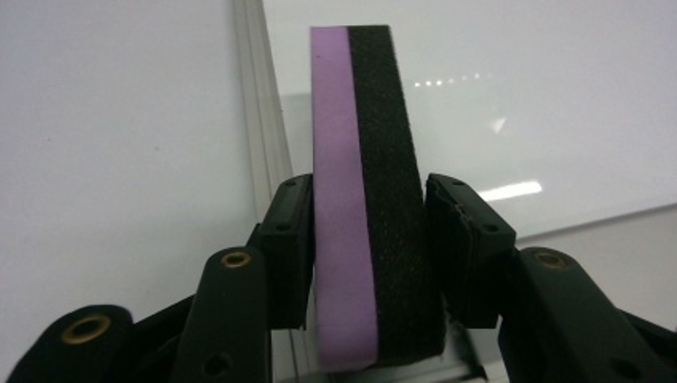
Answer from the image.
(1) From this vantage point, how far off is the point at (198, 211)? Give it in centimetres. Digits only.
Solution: 15.4
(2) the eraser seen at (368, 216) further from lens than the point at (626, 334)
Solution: Yes
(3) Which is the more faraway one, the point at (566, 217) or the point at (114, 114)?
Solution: point at (114, 114)
